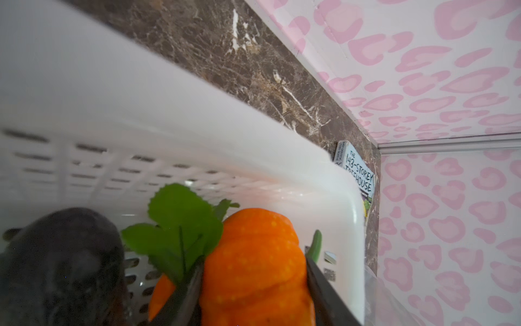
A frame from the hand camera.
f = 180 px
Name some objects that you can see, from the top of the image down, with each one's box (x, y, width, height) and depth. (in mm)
book: [333, 140, 42, 77], 336 mm
dark purple eggplant: [0, 208, 127, 118], 69 mm

